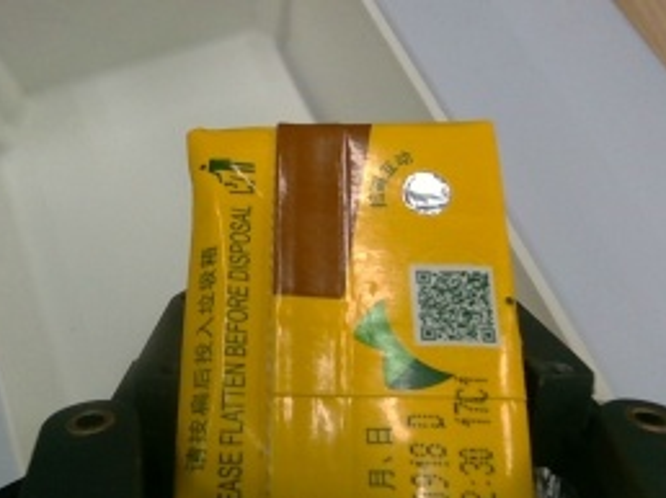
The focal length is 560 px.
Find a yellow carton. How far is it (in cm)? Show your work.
Pixel: (362, 437)
Edge pixels: (184, 371), (520, 371)
Span in pixels = 520 − 184 = 336 px
Physical span ≈ 4.4 cm
Distance = focal length × physical span ÷ span in pixels = 560 × 4.4 ÷ 336 = 7.3 cm
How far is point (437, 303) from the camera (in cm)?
7.6
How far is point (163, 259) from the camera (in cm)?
28.7
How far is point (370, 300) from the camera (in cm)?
7.6
